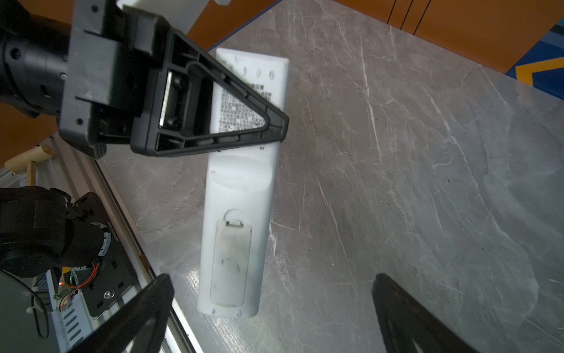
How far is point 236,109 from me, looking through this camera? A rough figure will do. Its depth is about 0.13 metres.
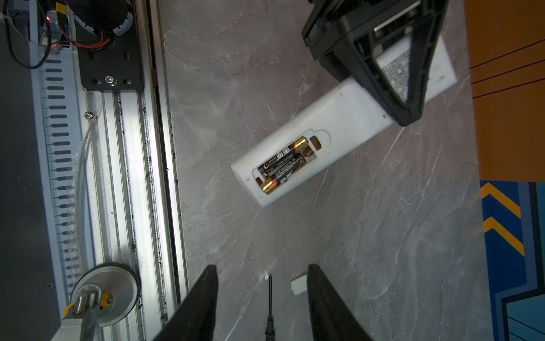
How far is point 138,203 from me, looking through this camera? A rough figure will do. Its depth is about 0.27 metres.
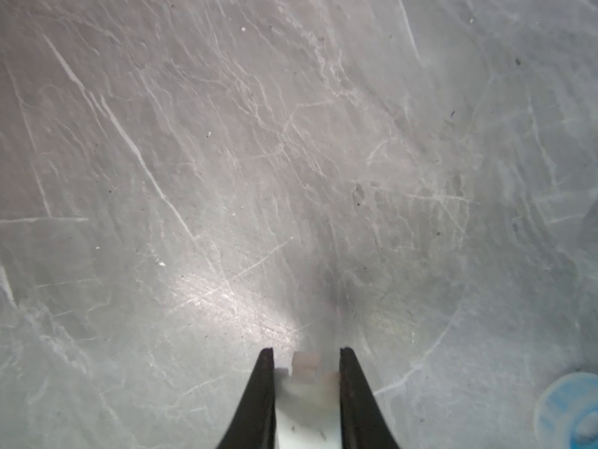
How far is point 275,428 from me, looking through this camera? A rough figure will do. Its depth is about 0.06 metres.
